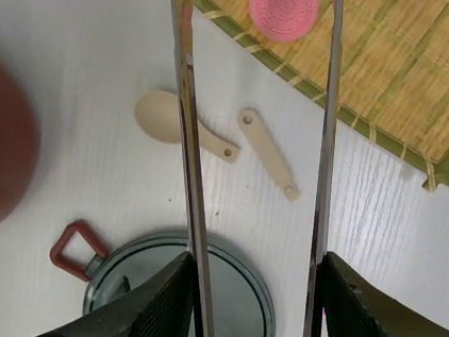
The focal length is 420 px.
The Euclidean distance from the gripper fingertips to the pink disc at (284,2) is 18.6 cm.
